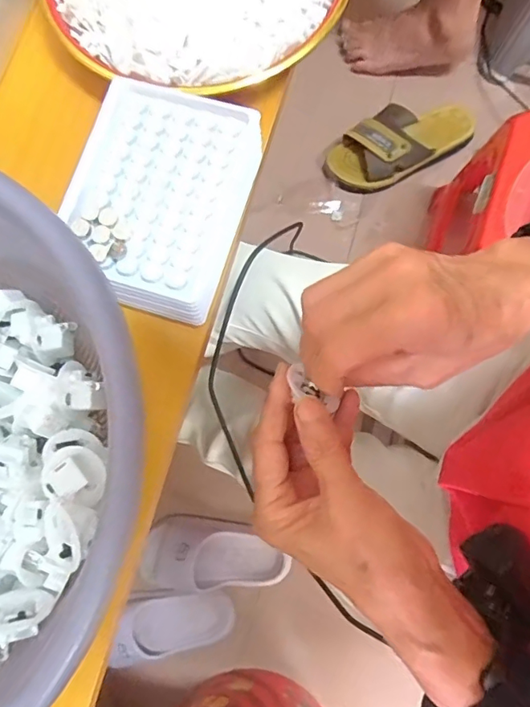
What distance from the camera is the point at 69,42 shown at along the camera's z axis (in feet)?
1.120

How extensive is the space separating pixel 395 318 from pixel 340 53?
905mm

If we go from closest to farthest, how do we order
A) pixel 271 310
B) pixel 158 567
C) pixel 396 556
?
pixel 396 556 → pixel 271 310 → pixel 158 567

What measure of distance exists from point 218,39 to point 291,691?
77.6cm

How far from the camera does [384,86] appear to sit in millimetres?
937

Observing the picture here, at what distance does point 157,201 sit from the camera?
0.304 m

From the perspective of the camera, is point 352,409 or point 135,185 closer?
point 352,409

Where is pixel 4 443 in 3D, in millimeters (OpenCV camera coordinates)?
(-144, 49, 275)

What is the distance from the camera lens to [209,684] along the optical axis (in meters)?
0.712

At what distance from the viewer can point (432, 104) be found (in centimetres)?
94.6

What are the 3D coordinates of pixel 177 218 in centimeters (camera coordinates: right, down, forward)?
(-5.3, -8.2, 30.4)

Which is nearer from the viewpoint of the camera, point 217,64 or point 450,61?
point 217,64

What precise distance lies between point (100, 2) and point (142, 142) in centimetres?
11.8

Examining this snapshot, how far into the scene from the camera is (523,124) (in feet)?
2.001

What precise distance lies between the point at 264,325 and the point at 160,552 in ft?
1.350

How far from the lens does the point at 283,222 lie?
878mm

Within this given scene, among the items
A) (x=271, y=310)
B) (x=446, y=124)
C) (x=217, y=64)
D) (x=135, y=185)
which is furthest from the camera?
(x=446, y=124)

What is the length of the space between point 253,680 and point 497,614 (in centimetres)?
57.1

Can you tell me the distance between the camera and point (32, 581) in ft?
0.820

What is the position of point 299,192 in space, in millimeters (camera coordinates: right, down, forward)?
(60, -284, 880)

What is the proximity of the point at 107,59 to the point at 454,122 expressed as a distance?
2.322 ft

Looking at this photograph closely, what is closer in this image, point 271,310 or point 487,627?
point 487,627

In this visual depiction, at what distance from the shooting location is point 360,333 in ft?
0.698
